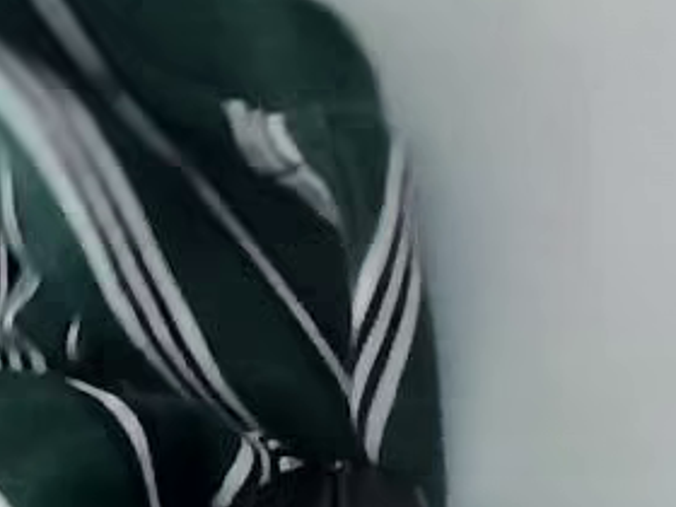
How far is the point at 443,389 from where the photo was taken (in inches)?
3.93

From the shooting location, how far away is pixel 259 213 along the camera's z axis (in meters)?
0.108

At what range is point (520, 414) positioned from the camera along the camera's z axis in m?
0.098

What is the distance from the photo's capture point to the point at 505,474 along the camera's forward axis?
9.5 centimetres

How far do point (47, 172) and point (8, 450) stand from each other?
0.043 m

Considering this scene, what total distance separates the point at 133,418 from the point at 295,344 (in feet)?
0.078

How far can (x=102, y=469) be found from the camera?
0.292 feet

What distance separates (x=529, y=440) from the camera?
9.5cm

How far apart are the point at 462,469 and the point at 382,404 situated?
16mm

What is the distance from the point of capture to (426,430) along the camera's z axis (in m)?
0.094

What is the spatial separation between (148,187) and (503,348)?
0.186ft

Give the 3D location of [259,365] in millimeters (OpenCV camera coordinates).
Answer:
(-10, 15, 97)

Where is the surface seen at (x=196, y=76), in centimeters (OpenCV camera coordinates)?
(-2.2, -2.7, 12.3)

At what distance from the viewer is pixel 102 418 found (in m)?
0.093

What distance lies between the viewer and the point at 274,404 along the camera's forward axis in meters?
0.094

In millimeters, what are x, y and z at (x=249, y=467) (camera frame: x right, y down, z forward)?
(-11, 27, 91)
